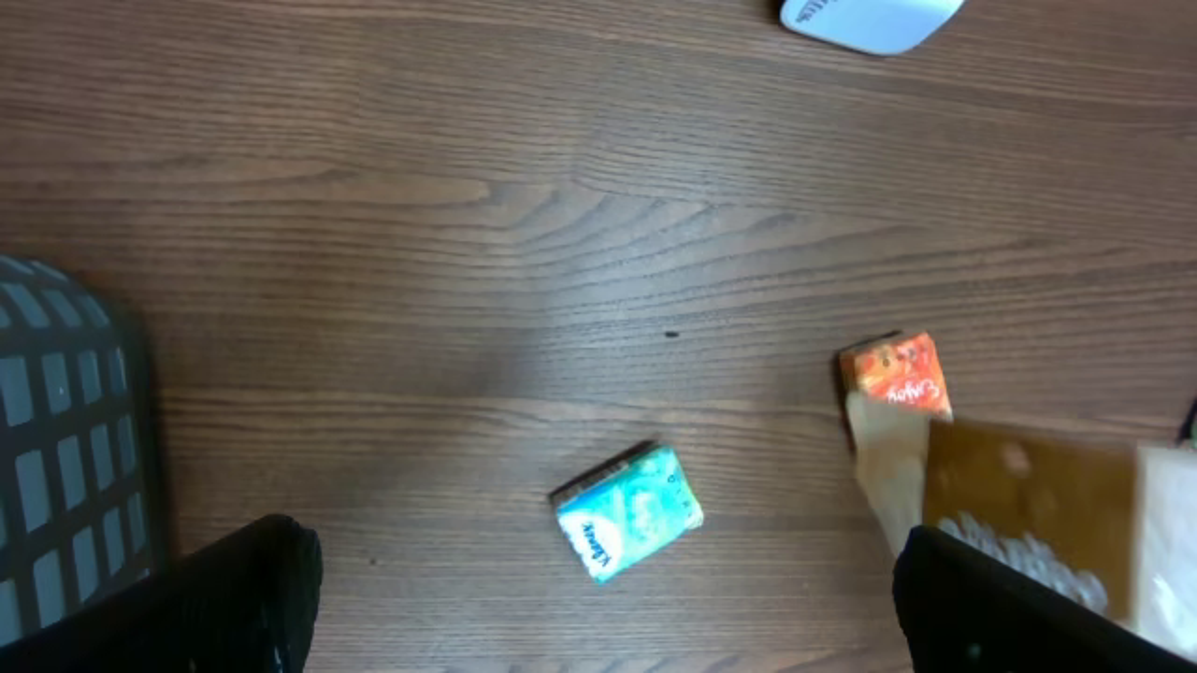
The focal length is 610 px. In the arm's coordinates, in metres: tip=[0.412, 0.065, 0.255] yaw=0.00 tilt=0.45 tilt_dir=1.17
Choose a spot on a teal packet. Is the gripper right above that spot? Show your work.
Teal packet: at (629, 507)
Where the gripper would land: (515, 377)
Gap right in the picture ≈ 0.062 m
Gap up in the picture ≈ -0.071 m
Picture right, in the arm's axes = (cos(yaw), sin(yaw)) = (cos(0.00), sin(0.00)) = (1.000, 0.000)
Picture up, in the arm's axes = (-sin(yaw), cos(yaw)) = (0.000, 1.000)
Move = gap right · picture right + gap up · picture up = 0.062 · (1.000, 0.000) + (-0.071) · (0.000, 1.000) = (0.062, -0.071) m
Target = tip + move = (0.412, 0.065) + (0.062, -0.071) = (0.474, -0.006) m
Distance to move = √(0.062² + (-0.071)²) = 0.094 m
Lined up (within 0.02 m)? 0.094 ≥ 0.02, so no
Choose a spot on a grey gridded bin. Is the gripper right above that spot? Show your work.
Grey gridded bin: at (81, 483)
Where the gripper would land: (515, 377)
Gap right in the picture ≈ -0.172 m
Gap up in the picture ≈ -0.031 m
Picture right, in the arm's axes = (cos(yaw), sin(yaw)) = (cos(0.00), sin(0.00)) = (1.000, 0.000)
Picture up, in the arm's axes = (-sin(yaw), cos(yaw)) = (0.000, 1.000)
Move = gap right · picture right + gap up · picture up = -0.172 · (1.000, 0.000) + (-0.031) · (0.000, 1.000) = (-0.172, -0.031) m
Target = tip + move = (0.412, 0.065) + (-0.172, -0.031) = (0.240, 0.034) m
Distance to move = √((-0.172)² + (-0.031)²) = 0.175 m
Lined up (within 0.02 m)? 0.175 ≥ 0.02, so no
